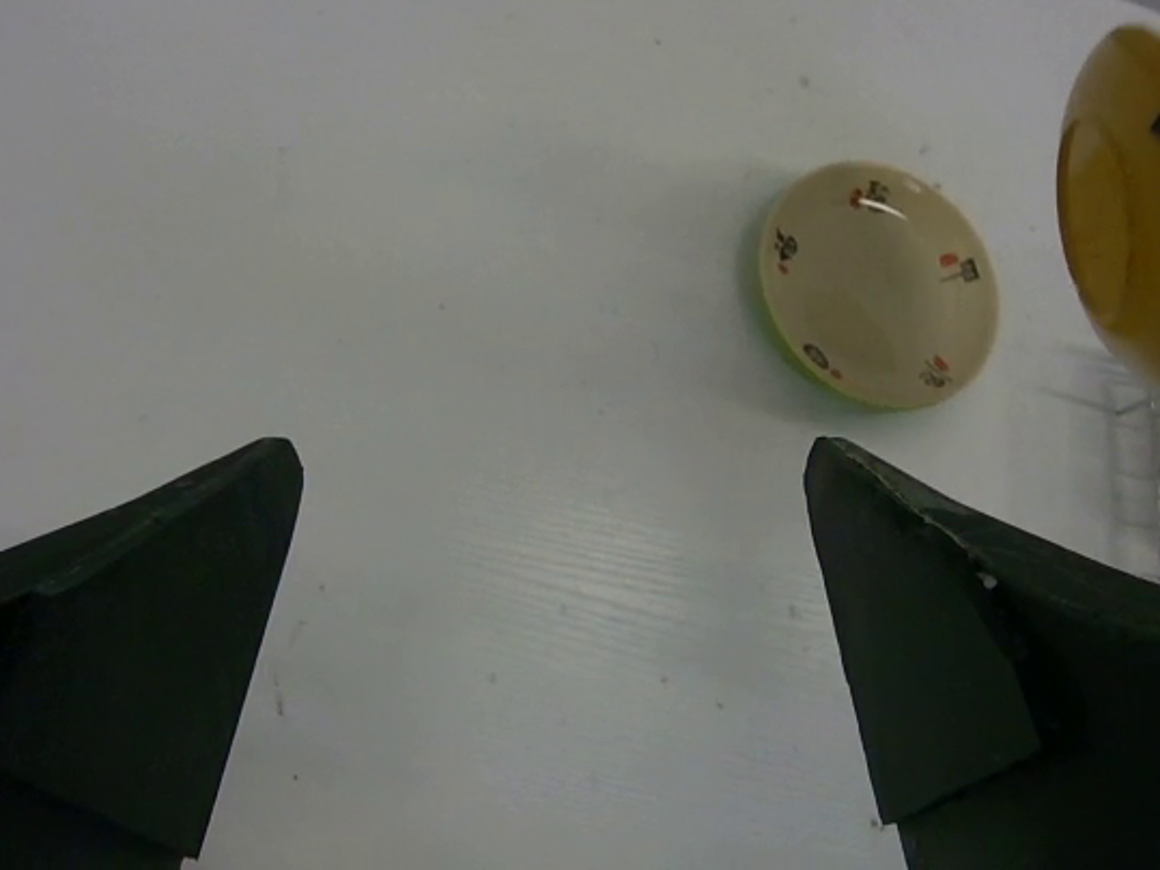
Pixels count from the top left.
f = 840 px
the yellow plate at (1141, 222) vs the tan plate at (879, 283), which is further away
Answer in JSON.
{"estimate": "tan plate"}
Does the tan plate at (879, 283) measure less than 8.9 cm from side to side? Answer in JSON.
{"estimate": false}
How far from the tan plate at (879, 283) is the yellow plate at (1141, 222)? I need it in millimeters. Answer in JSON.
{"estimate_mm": 193}
